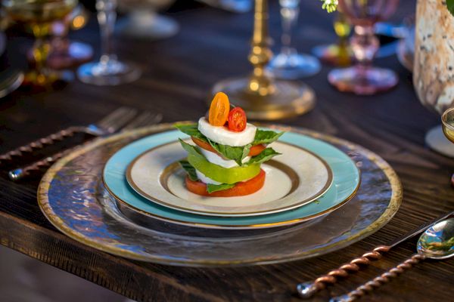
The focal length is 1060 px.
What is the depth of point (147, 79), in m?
1.416
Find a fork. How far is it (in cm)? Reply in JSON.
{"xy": [51, 159], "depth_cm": 108.0}
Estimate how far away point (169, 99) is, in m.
1.324
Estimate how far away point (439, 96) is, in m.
1.079
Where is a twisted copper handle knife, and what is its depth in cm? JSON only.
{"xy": [359, 261], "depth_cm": 88.0}
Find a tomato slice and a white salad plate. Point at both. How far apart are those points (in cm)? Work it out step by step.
Tomato slice: pixel (228, 192), depth ~ 94.9 cm
White salad plate: pixel (273, 198), depth ~ 94.6 cm
Offset in the image plane ~ 4.0 cm
Depth offset = 94.9 - 94.6 = 0.3 cm
Total distance = sqrt(offset in the image plane**2 + depth offset**2) = sqrt(4.0**2 + 0.3**2) = 4.0 cm
